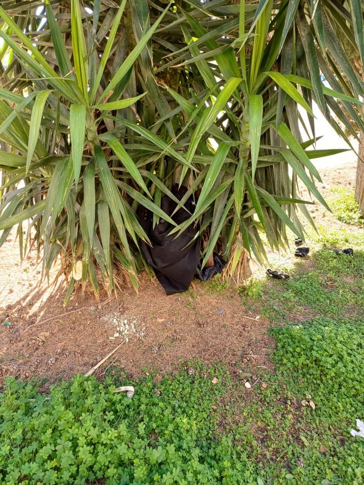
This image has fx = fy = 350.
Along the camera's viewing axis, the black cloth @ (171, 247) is 222.0 cm out.
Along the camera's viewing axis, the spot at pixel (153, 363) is 211.1 cm out.
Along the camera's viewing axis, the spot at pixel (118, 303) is 245.0 cm out.
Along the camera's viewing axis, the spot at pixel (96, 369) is 205.9 cm out.
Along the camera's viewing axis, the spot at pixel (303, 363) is 209.2 cm out.
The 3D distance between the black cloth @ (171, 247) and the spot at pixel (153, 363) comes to 71.1 cm.
